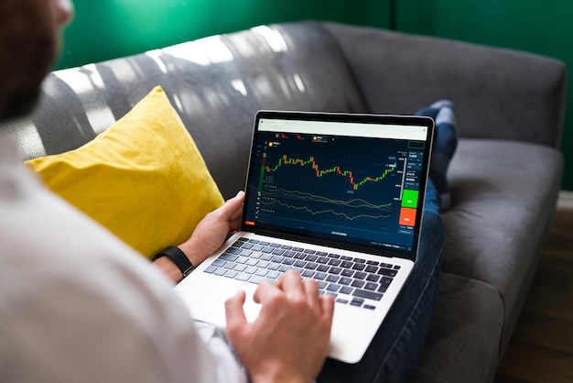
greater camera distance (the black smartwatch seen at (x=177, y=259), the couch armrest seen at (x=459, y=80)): The couch armrest.
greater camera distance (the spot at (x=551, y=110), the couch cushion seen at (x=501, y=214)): The spot at (x=551, y=110).
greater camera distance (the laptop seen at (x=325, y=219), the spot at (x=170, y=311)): The laptop seen at (x=325, y=219).
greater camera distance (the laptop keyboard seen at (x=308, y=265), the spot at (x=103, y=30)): The spot at (x=103, y=30).
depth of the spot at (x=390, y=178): 138.6 cm.
